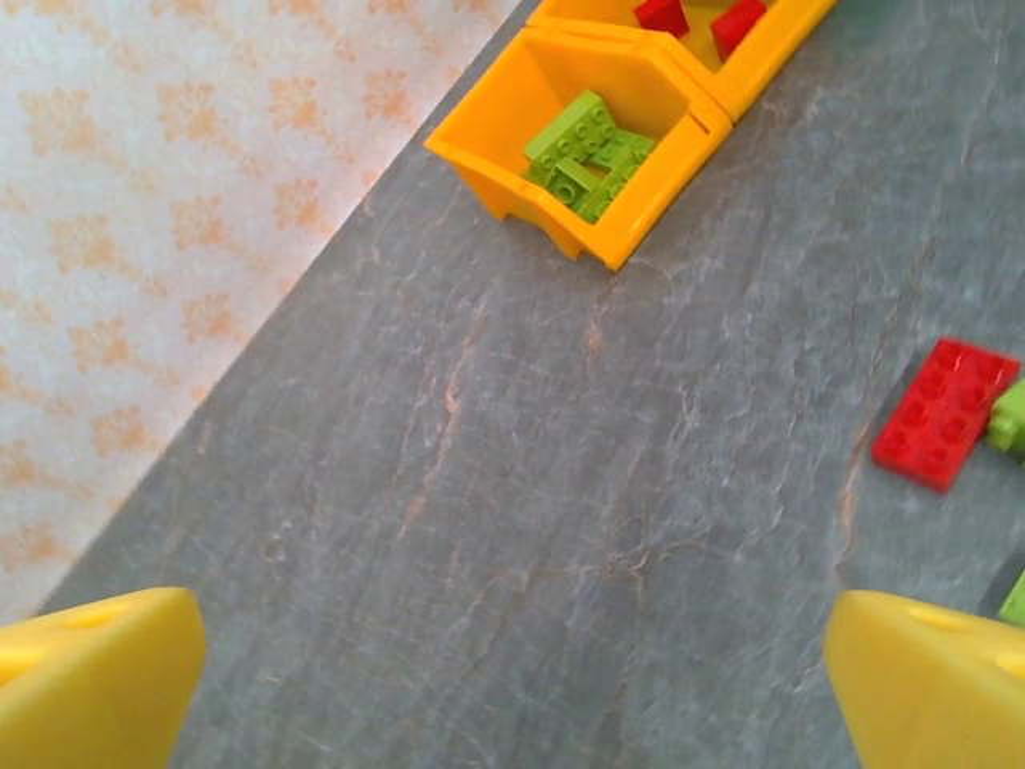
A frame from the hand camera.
What would the red lego @ (947, 412) measure tip to tip, in mm? Answer in JSON.
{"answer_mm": 65}
depth of the red lego @ (947, 412)
I need it in mm. Answer in JSON.
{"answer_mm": 272}
